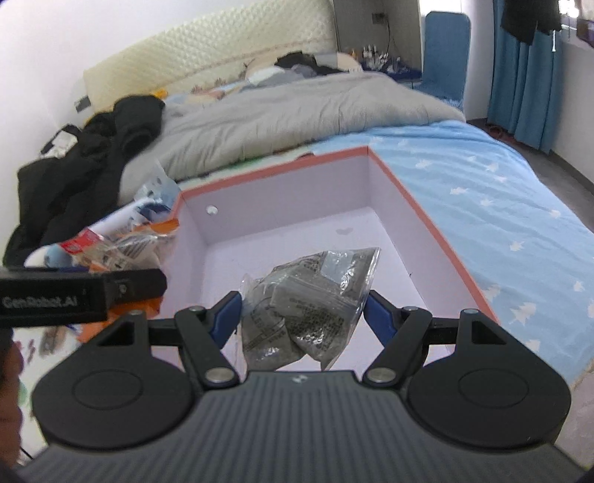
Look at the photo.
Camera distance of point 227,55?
1.48 meters
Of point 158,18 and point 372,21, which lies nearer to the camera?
point 158,18
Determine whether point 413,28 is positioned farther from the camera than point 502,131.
no
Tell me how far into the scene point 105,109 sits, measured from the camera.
1.45 meters
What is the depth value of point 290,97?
0.84 meters
